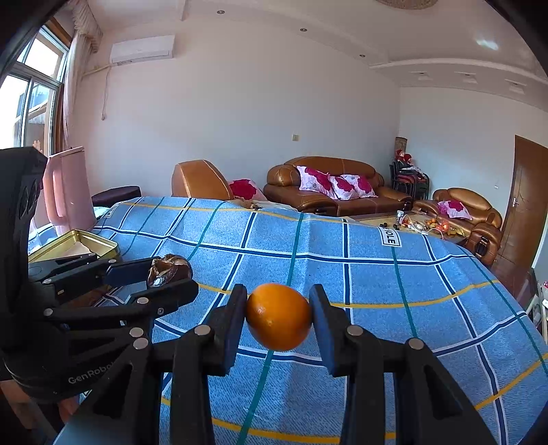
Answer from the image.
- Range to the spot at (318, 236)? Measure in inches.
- 12.7 in.
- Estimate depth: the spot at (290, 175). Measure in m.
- 2.472 m.
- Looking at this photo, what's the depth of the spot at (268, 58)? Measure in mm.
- 2053 mm.
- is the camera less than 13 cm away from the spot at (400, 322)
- No.
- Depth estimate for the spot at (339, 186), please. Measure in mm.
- 2426 mm.
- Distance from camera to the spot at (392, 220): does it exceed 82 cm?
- Yes.
